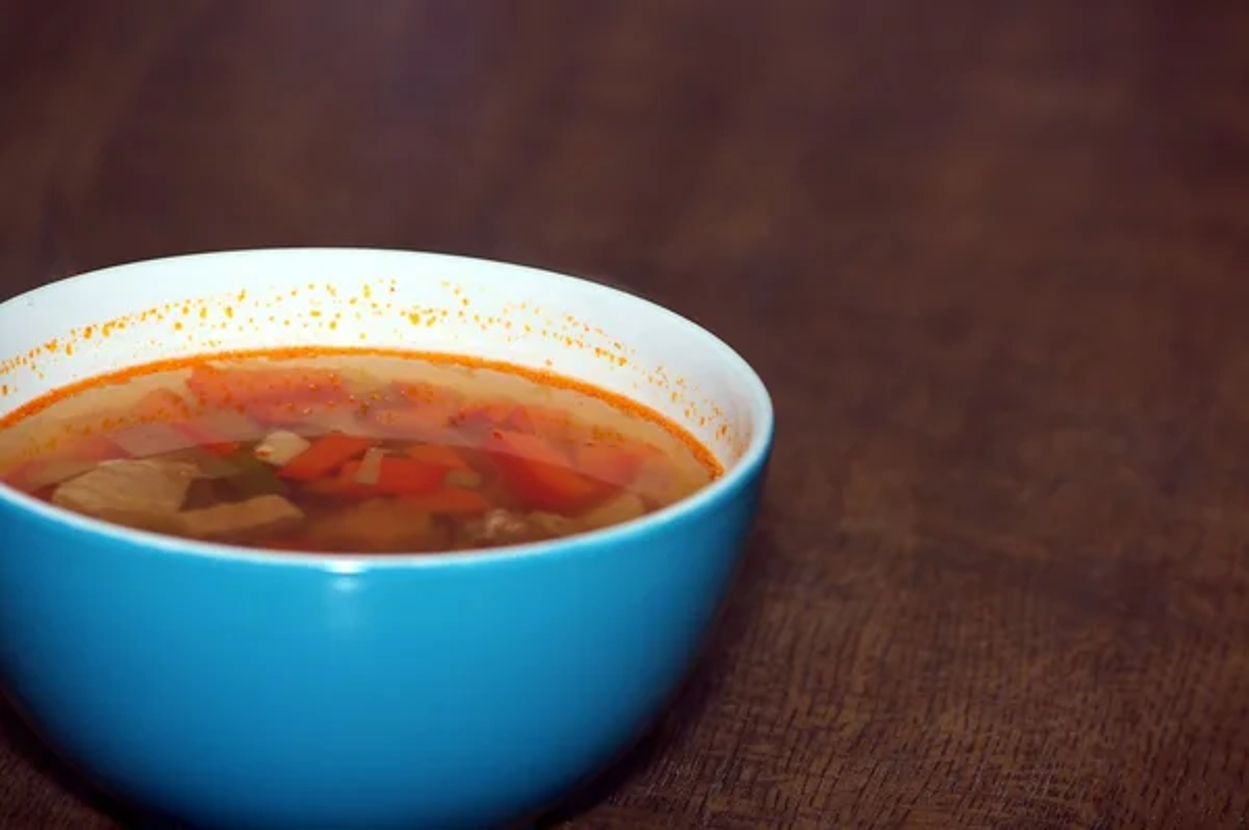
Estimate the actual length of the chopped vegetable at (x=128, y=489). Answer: 24 millimetres
